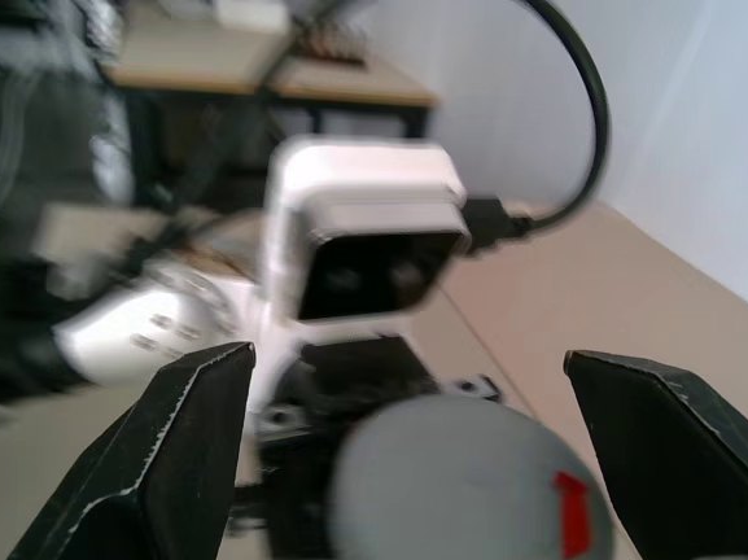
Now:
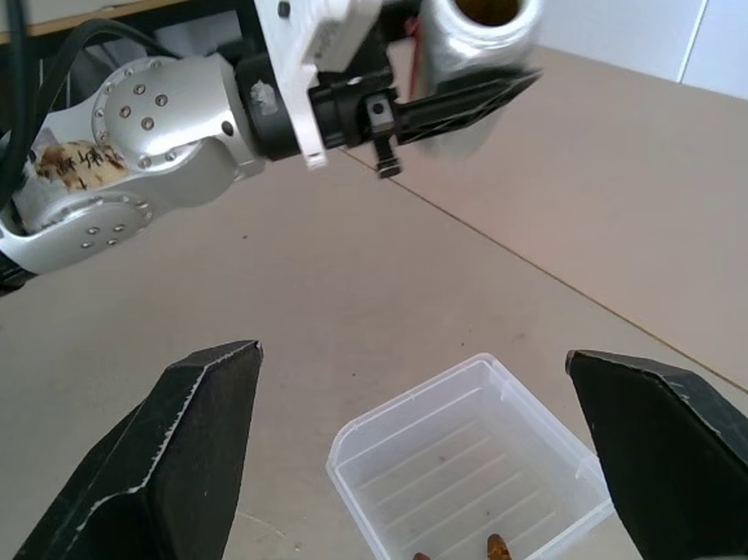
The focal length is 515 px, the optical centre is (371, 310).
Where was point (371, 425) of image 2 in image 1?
out of view
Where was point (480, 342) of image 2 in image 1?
out of view
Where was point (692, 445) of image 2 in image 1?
on the gripper
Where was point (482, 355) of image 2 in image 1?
out of view
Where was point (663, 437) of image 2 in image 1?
on the gripper
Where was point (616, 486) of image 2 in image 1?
on the gripper
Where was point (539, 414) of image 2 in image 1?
out of view
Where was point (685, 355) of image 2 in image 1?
out of view
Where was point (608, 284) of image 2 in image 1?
out of view
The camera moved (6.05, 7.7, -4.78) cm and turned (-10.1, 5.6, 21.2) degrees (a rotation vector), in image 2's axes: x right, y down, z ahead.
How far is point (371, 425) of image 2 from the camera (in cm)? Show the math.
Match in image 1: out of view, so can't triangulate
Depth by eye ≈ 29.2 cm
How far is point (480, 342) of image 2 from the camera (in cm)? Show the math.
Match in image 1: out of view, so can't triangulate
Depth by eye ≈ 34.3 cm
